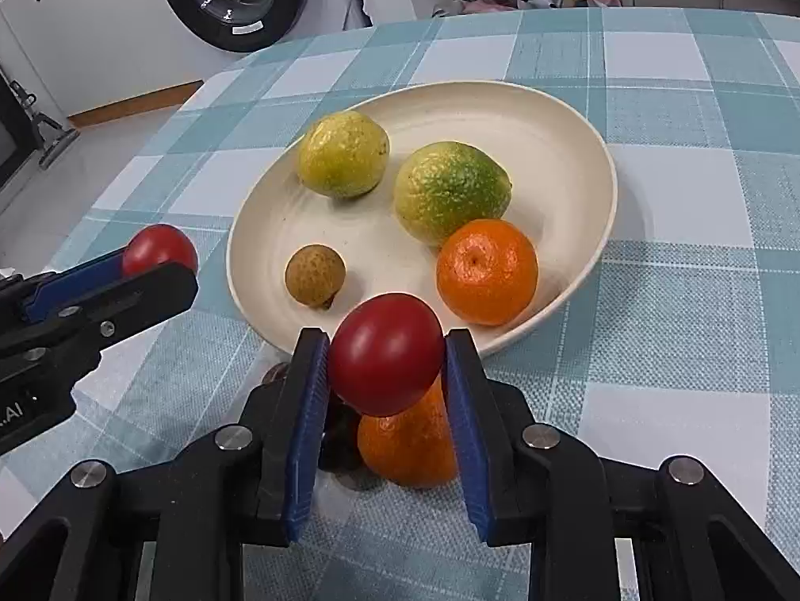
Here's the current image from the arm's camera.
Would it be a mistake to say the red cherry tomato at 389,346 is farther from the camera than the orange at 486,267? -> yes
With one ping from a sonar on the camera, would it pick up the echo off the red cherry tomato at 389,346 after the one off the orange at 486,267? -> no
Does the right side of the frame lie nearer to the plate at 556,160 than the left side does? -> yes
